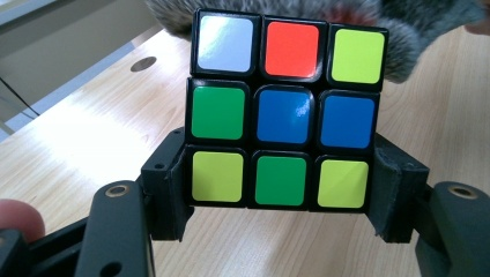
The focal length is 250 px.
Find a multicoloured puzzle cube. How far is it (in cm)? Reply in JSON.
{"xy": [284, 83], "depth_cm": 8.2}
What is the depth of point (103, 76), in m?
0.450
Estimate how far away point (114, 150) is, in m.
0.286
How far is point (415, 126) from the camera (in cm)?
20.6
